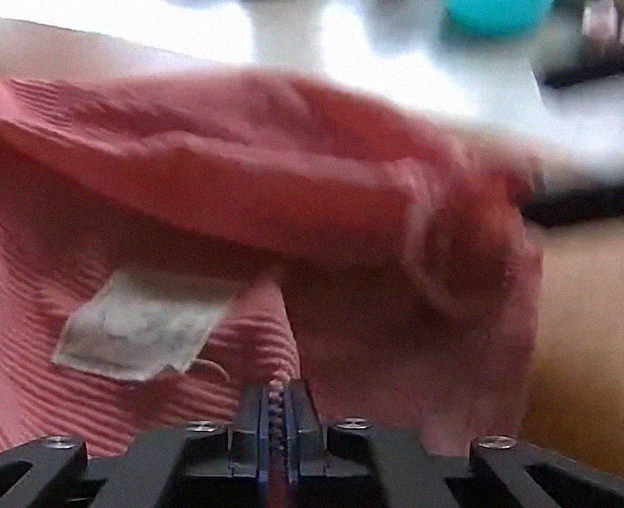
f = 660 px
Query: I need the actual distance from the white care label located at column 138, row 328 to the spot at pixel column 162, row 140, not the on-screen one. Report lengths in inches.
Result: 2.8
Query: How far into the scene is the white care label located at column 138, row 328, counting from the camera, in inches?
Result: 7.5
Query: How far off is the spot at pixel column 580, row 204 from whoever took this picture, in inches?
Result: 5.5
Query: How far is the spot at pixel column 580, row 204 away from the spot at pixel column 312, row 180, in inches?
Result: 3.5
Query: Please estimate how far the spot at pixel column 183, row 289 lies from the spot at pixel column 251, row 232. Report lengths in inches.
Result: 1.1
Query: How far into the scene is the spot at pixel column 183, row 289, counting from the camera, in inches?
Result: 8.0
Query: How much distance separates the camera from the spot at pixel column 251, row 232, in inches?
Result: 8.2
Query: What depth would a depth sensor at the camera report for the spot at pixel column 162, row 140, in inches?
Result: 8.8
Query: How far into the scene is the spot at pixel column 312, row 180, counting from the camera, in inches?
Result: 8.0
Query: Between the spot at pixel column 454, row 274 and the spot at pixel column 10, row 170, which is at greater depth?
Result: spot at pixel column 10, row 170
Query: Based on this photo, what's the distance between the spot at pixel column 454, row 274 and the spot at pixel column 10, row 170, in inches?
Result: 6.6
